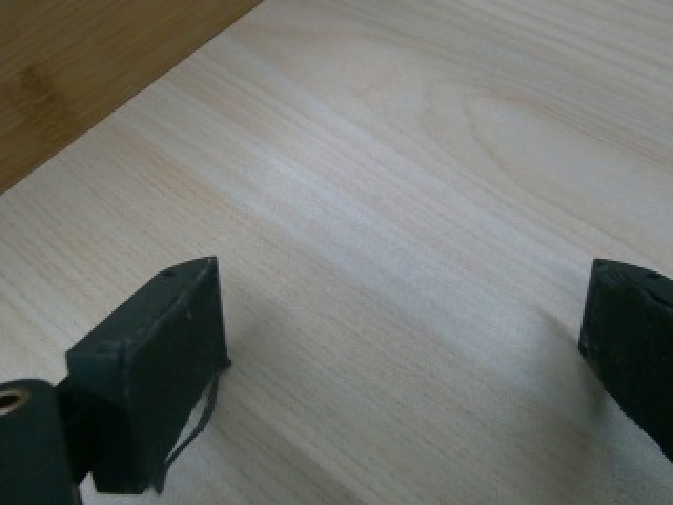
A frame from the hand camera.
Query: What is the Euclidean distance between the point at column 659, row 289 and the point at column 32, row 45 in metres? Digits only.
Result: 0.190
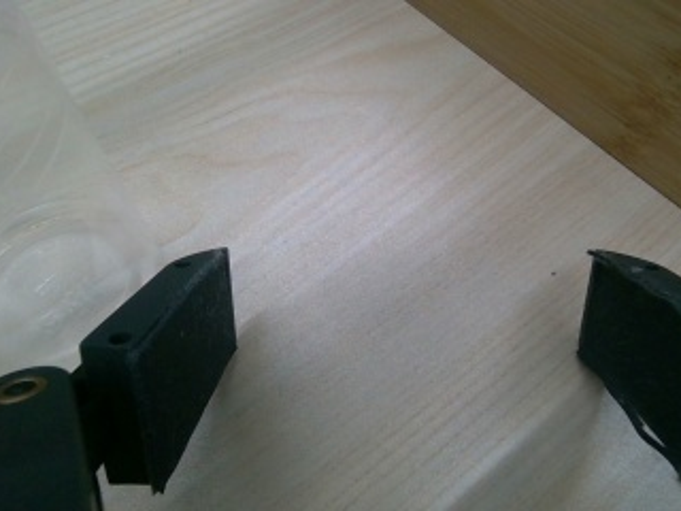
Query: What is the Euclidean distance between the point at column 611, row 375 and the point at column 616, row 388 in metres? Digits only.
Result: 0.002
